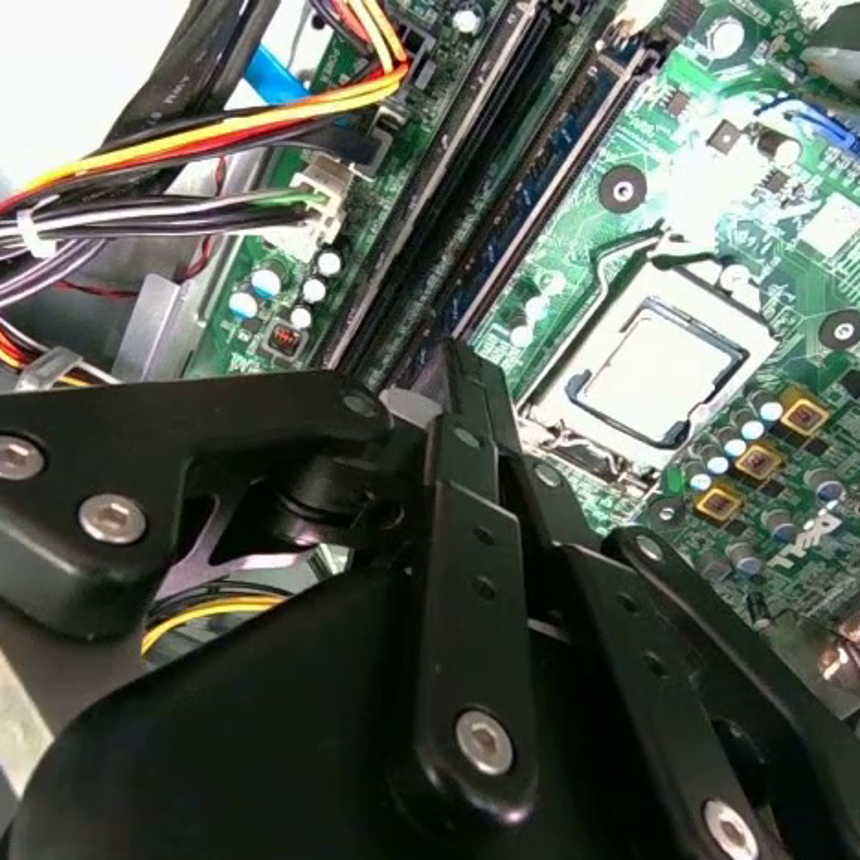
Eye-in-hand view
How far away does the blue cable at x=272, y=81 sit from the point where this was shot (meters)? 0.141
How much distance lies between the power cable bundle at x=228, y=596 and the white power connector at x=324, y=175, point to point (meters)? 0.127
